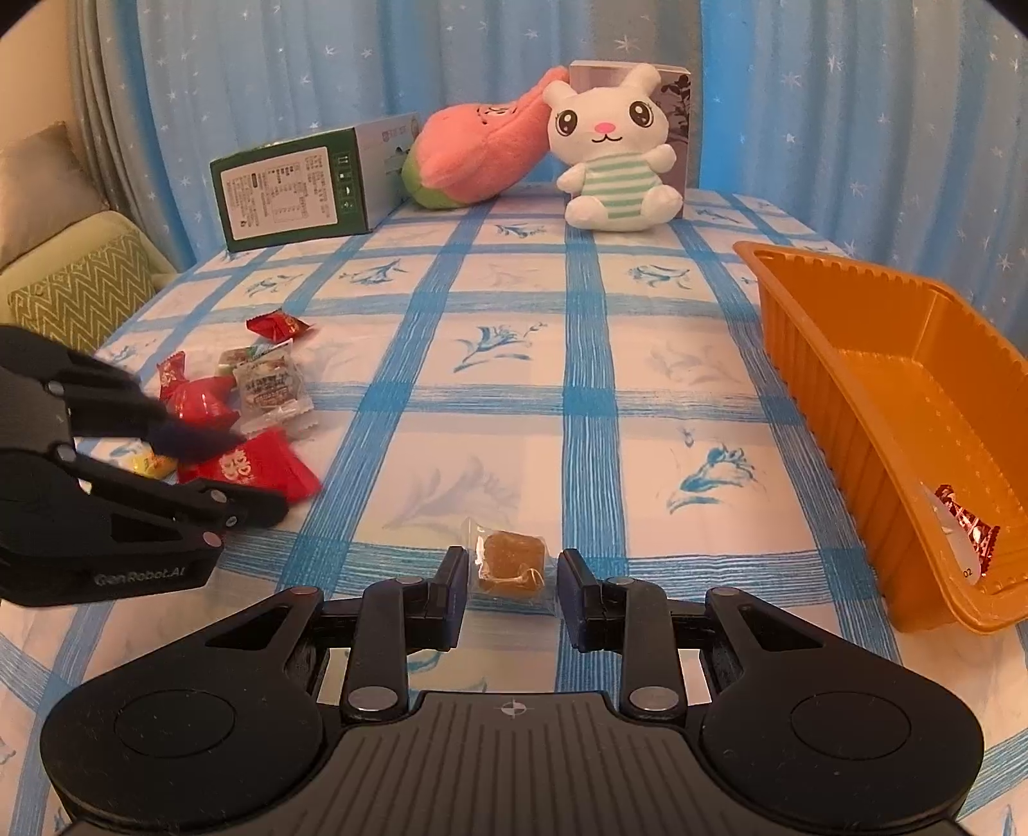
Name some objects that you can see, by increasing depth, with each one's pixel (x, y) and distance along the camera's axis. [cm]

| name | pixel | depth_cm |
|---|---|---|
| red wrapped candy | [266, 460] | 20.5 |
| yellow wrapped candy | [148, 464] | 22.2 |
| red wrapped candy | [201, 402] | 23.4 |
| red wrapped candy | [171, 370] | 28.1 |
| red wrapped candy | [277, 326] | 31.7 |
| white rabbit plush toy | [612, 139] | 38.9 |
| green cardboard box | [344, 181] | 44.6 |
| pink plush toy | [466, 154] | 46.1 |

